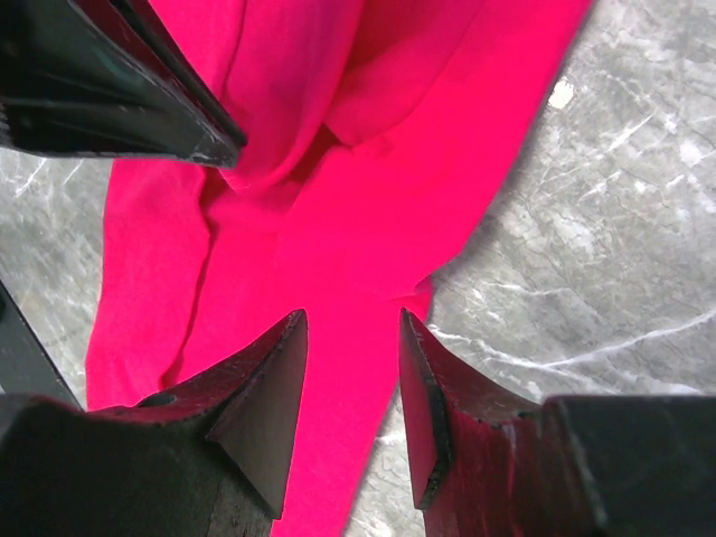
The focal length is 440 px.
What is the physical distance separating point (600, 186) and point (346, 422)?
182mm

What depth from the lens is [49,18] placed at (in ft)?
0.418

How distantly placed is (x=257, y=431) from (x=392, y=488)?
0.673 feet

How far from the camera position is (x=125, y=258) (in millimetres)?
329

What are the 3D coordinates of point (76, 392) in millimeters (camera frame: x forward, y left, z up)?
(438, 292, -127)

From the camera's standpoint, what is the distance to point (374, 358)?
0.237m

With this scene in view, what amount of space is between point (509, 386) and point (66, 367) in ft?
1.427

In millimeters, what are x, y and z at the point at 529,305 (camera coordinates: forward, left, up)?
(199, -74, -18)

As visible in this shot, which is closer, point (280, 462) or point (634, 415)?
point (634, 415)

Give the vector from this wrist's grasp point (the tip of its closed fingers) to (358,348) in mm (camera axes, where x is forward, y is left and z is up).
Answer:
(92, -1, -26)

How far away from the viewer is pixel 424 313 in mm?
222

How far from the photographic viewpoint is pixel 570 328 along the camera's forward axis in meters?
0.192

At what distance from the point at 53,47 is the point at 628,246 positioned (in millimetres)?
214

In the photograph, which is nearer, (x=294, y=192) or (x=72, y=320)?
(x=294, y=192)

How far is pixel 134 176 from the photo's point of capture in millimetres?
300

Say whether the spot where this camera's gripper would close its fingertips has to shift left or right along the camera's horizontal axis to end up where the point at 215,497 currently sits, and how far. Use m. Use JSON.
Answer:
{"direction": "left", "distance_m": 0.017}

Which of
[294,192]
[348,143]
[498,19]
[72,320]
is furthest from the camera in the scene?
[72,320]

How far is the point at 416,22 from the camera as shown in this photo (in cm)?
18.5

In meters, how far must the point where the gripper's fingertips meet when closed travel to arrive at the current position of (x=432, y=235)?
0.064

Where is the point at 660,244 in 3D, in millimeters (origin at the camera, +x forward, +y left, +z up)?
(169, -114, 8)

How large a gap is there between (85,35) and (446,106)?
132mm

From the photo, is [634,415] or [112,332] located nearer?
[634,415]

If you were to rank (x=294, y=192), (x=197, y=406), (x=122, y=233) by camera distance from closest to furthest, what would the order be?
(x=197, y=406) < (x=294, y=192) < (x=122, y=233)

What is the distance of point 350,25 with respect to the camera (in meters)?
0.187

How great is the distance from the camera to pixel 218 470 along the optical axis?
0.212 ft

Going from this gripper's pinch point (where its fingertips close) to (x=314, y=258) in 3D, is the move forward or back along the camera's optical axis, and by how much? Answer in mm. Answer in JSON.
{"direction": "forward", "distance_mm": 76}
